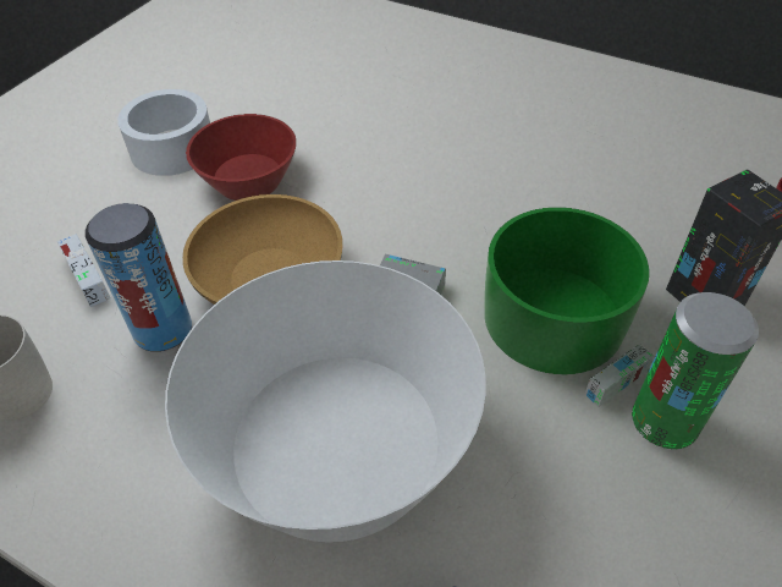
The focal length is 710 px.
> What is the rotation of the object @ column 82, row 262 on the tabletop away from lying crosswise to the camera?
56 deg
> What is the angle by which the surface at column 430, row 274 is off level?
0 deg
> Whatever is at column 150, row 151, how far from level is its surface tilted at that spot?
90 deg
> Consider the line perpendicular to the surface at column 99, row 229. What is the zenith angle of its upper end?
0 deg
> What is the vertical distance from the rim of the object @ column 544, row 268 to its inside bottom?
73 mm
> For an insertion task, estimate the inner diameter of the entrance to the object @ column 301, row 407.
220 mm
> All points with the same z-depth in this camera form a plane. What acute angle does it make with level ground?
41 deg
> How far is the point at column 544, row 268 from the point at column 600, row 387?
154 mm
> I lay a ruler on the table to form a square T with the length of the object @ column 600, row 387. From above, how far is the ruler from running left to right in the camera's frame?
55 deg
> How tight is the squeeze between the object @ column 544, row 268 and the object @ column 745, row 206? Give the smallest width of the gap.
48 mm
